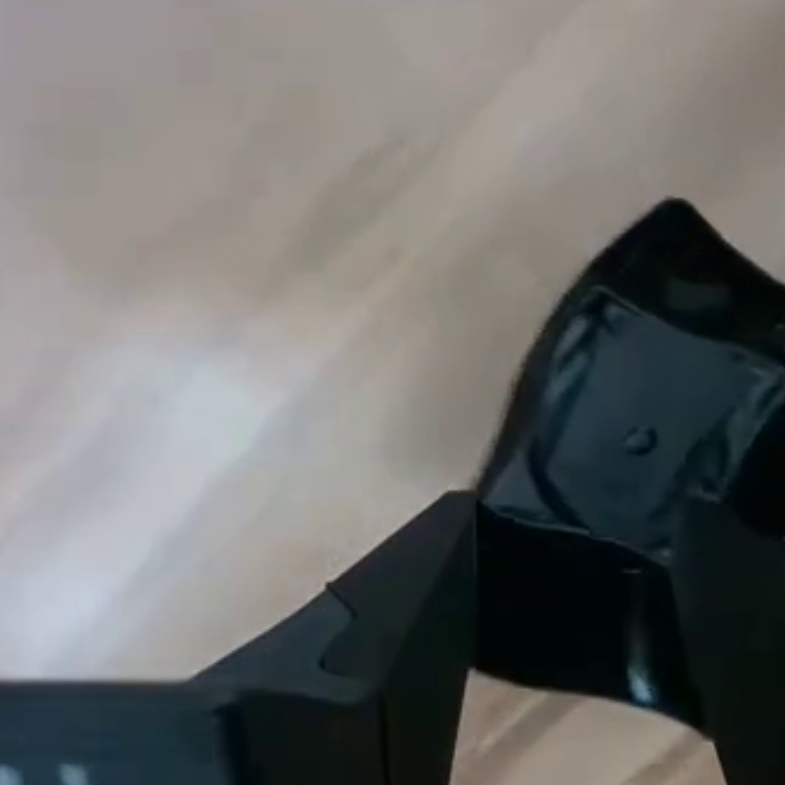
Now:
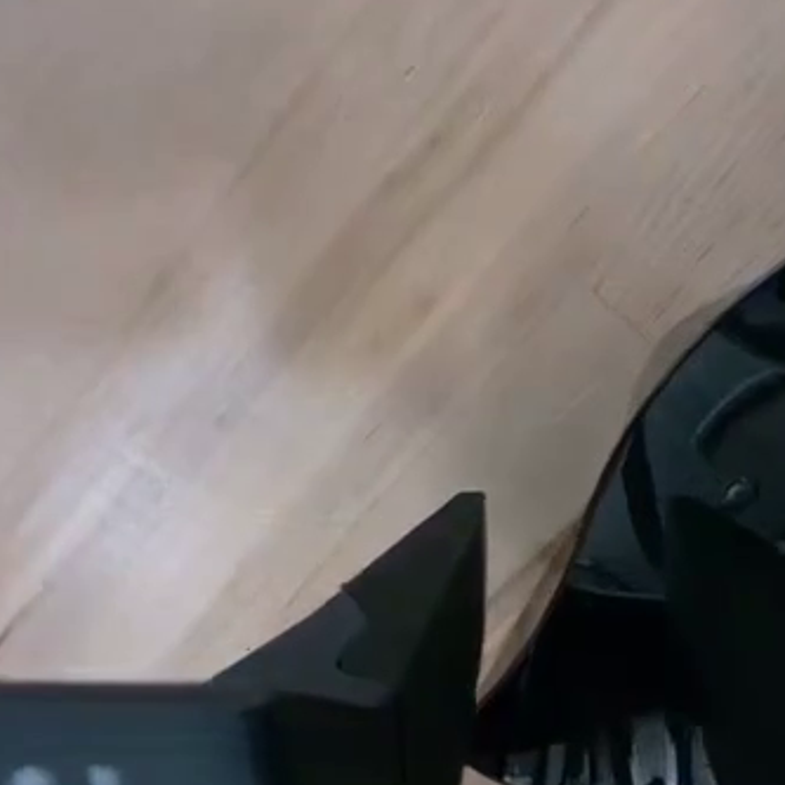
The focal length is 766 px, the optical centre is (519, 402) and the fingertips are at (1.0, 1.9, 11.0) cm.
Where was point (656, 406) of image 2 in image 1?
[559, 347]
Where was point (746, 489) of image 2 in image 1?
[644, 436]
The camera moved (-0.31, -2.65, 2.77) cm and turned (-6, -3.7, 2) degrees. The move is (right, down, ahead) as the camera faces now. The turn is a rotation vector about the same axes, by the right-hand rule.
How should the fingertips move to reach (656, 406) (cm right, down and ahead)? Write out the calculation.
Match in image 1: (559, 347)
Lens distortion: small
Corrected for the turn = (559, 347) rotated by (6, 3.7, -2) degrees = (606, 263)
Shift in y = 263 − 406 = -143 px
Pixels from centre = 263 − 402 = -139 px
Depth = (focal length × move down − pixels from centre × move ahead) / shift = (766 × (-2.65) − (-139) × 2.77) / (-143) = (-2029.9 − (-385.03)) / (-143) = -1644.87 / (-143) = 11.5 cm
Right of the camera = (x − centre x) × depth / focal length = (656 − 519) × 11.5 / 766 = 2.1 cm
Down from the camera = (y − centre y) × depth / focal length = (406 − 402) × 11.5 / 766 = 0.1 cm
From the fingertips = (right, down, depth) − fingertips = (2.1, 0.1, 11.5) − (1.0, 1.9, 11.0) = (1.1, -1.8, 0.5) cm
Would the fingertips close on that exact spot? maybe
